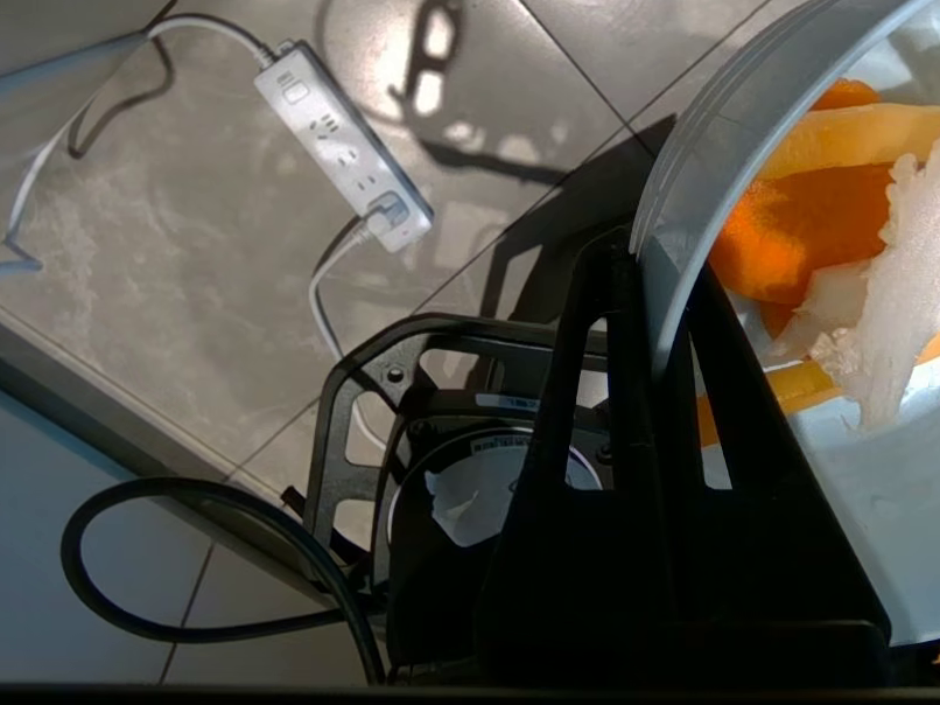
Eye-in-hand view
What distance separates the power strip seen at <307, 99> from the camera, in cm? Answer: Roughly 70.8 centimeters.
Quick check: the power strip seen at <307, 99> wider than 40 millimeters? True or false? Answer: True.
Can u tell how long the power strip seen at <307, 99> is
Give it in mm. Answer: Roughly 209 millimeters.
